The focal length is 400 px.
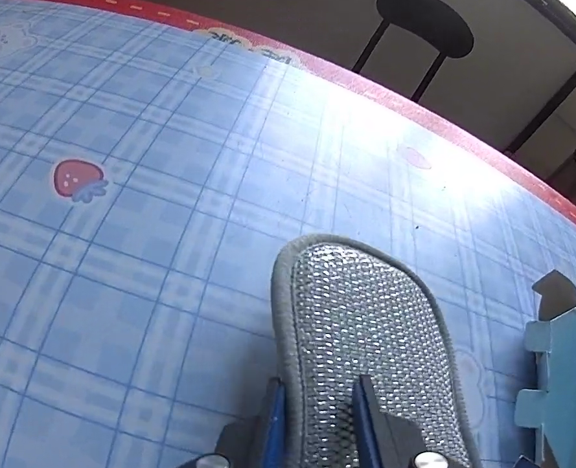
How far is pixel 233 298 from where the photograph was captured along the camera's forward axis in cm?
15.9

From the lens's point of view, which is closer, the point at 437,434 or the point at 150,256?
the point at 437,434

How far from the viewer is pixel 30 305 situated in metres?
0.12

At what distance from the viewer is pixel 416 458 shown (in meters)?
0.07

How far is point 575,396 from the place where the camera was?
0.525ft

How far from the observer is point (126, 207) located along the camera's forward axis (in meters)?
0.17

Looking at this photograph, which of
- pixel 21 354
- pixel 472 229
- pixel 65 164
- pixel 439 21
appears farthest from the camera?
pixel 439 21

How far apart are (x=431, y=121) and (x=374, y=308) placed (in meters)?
0.26

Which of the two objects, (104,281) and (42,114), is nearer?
(104,281)

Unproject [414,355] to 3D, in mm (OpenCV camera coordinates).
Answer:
(49, 46, 143)

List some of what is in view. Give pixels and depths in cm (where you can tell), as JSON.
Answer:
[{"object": "grey mesh pouch", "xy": [367, 320]}, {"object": "table", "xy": [59, 298], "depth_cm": 13.2}]

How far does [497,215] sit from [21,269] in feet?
1.04

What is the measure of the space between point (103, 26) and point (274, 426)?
0.31 metres

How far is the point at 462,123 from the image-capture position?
1.24 meters

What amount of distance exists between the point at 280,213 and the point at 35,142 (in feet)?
0.44

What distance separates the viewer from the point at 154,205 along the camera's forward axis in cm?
17.4

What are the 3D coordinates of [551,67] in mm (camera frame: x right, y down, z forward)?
(835, -588, 1021)

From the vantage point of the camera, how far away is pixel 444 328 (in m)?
0.16
